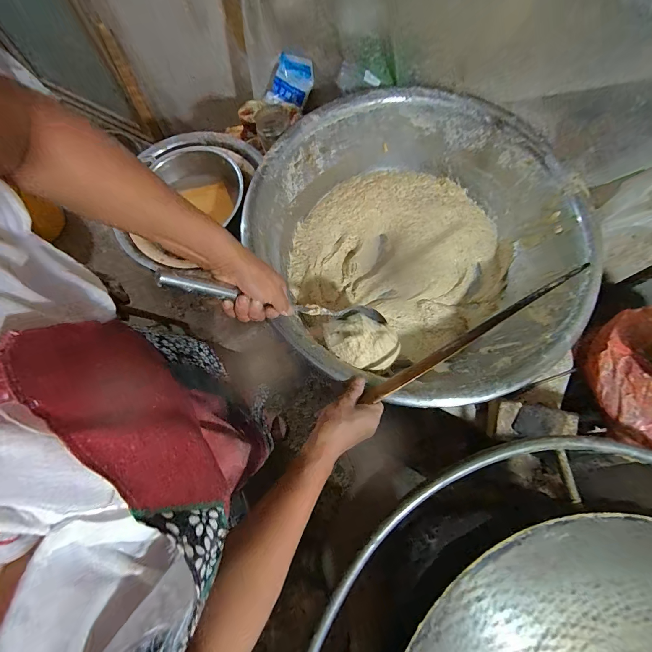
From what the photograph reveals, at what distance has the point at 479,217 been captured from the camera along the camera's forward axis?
74.6cm

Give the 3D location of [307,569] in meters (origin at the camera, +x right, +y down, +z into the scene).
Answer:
(-0.057, 0.748, 1.012)

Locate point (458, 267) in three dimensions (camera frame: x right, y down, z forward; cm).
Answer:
(29.4, -12.9, 73.0)

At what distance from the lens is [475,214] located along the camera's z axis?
29.37 inches

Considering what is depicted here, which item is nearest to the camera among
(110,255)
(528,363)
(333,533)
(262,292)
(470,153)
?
(262,292)

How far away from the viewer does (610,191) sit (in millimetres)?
633

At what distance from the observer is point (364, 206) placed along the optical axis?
747 millimetres

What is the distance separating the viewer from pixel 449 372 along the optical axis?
611 mm

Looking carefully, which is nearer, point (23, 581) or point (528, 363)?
point (23, 581)

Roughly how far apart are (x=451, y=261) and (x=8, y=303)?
0.725 metres

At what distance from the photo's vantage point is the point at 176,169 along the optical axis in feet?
2.248

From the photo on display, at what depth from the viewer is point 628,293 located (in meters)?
0.845

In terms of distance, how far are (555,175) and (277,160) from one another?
1.694 feet

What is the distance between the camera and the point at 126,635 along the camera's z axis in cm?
17.8

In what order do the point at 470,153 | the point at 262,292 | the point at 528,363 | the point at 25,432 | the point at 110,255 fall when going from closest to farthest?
1. the point at 25,432
2. the point at 262,292
3. the point at 528,363
4. the point at 470,153
5. the point at 110,255

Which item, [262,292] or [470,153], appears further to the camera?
[470,153]

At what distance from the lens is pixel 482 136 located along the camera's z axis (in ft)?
2.185

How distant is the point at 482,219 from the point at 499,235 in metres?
0.052

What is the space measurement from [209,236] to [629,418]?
0.778m

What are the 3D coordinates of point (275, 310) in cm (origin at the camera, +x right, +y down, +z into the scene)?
(-6.7, -2.1, 43.0)

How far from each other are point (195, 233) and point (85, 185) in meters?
0.098

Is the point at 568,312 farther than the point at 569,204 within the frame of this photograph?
No

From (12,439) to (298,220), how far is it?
0.649m
